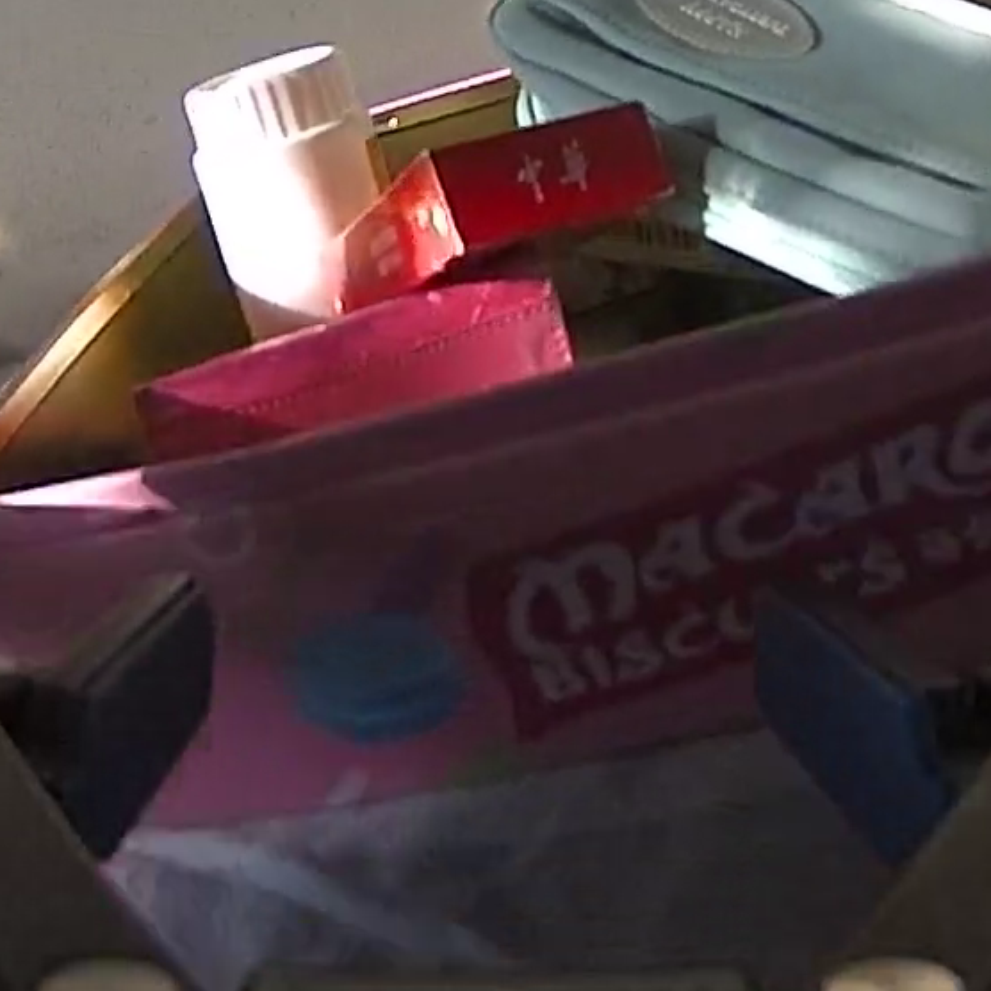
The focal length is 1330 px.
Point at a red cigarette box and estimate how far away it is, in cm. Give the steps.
Location: (542, 177)
Edge pixels: (475, 140), (511, 248)
Apparent size = sqrt((511 - 475)^2 + (248 - 140)^2) = 114 px
Real size: about 2.5 cm
Distance = focal length * real size / apparent size = 1330 * 2.5 / 114 = 29.2 cm
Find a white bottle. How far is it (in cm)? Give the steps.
Location: (284, 177)
Edge pixels: (209, 217), (374, 165)
Apparent size = sqrt((374 - 209)^2 + (217 - 165)^2) = 173 px
Real size: about 4.8 cm
Distance = focal length * real size / apparent size = 1330 * 4.8 / 173 = 36.9 cm
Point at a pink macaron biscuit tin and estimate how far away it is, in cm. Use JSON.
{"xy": [827, 498], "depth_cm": 19.2}
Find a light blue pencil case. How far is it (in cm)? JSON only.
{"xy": [863, 123], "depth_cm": 29.3}
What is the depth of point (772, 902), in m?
0.17
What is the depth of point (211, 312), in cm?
37.4
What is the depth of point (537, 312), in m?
0.29
